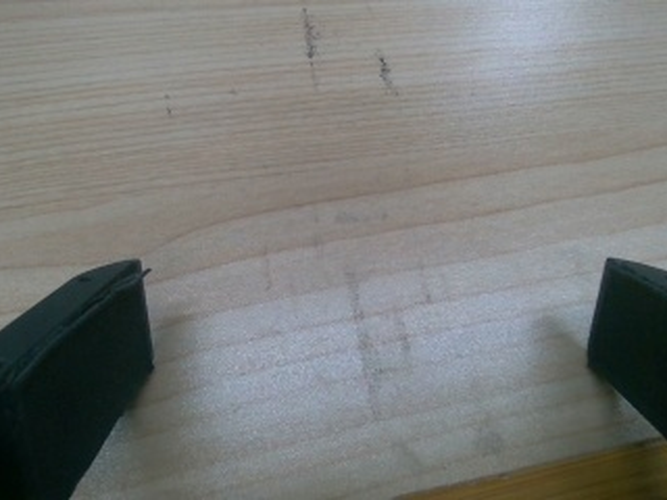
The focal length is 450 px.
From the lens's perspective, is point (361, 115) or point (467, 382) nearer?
point (467, 382)

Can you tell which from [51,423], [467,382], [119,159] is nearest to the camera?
[51,423]

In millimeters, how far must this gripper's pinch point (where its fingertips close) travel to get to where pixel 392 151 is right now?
39

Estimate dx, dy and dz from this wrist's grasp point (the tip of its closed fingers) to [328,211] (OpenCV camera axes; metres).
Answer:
(-0.008, -0.018, 0.005)

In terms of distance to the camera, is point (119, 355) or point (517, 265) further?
point (517, 265)

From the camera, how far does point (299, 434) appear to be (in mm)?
96

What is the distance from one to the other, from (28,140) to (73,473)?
4.00 inches

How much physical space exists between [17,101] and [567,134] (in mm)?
161

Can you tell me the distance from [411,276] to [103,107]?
0.10 metres

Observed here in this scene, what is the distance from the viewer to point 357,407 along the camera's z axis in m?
0.10

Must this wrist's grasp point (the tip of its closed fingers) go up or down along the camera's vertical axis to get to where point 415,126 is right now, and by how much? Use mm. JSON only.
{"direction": "up", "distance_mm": 43}

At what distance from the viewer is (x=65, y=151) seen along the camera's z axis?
0.409 ft

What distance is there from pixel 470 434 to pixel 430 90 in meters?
0.10

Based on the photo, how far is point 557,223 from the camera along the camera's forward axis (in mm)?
118

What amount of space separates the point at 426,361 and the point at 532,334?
0.086ft

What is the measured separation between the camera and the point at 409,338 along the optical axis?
105 mm

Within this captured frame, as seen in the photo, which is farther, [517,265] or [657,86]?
[657,86]

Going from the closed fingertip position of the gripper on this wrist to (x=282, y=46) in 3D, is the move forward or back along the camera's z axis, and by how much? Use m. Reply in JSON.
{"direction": "forward", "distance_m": 0.028}

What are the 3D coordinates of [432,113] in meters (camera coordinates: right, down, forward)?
(0.029, -0.040, 0.132)

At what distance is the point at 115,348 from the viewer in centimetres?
7.3

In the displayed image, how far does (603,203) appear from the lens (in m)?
0.12

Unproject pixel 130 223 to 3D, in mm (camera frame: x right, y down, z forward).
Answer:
(-53, -7, 116)

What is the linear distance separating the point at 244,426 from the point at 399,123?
0.294ft

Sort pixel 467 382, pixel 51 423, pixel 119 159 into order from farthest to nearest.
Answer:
pixel 119 159
pixel 467 382
pixel 51 423

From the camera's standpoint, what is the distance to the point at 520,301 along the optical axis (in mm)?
109

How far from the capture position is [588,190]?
0.12 meters

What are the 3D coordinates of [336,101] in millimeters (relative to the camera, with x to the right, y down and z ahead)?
(1, -44, 133)
